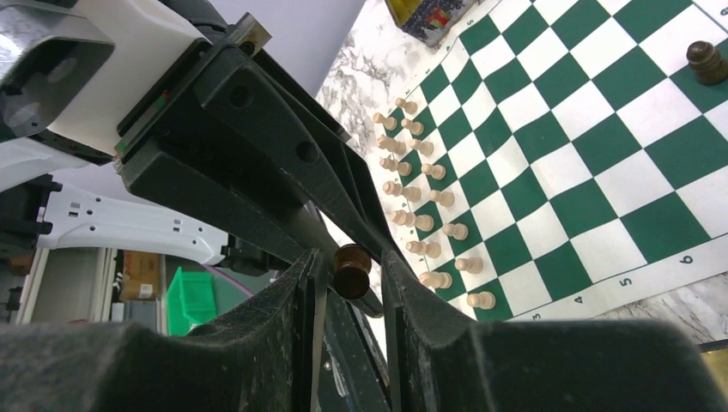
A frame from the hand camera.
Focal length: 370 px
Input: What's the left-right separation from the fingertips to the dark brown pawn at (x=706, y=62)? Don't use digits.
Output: Two hundred nine millimetres right
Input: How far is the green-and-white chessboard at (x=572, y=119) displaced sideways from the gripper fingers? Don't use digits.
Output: One hundred seventy-eight millimetres right
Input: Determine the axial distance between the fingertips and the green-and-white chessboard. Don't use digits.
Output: One hundred seventy-three millimetres
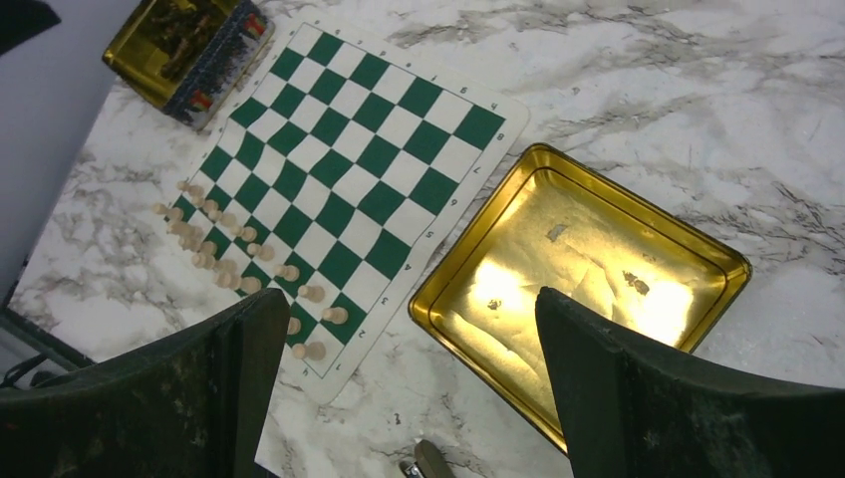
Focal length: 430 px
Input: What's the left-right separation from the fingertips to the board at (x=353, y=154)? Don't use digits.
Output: Sixty-eight millimetres left
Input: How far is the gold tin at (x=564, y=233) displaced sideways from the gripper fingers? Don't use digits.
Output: One hundred twenty-one millimetres right
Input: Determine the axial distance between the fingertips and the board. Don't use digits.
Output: Two hundred seventy-seven millimetres
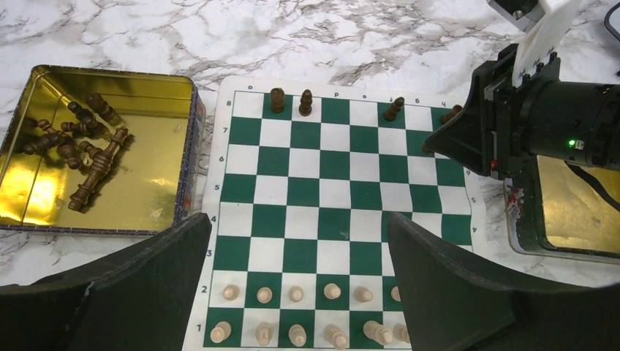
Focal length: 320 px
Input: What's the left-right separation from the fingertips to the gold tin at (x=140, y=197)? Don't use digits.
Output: One hundred eighty-three millimetres left
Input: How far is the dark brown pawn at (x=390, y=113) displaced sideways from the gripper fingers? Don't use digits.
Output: One hundred eight millimetres right
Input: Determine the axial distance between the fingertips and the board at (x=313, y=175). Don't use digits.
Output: One hundred sixty-six millimetres
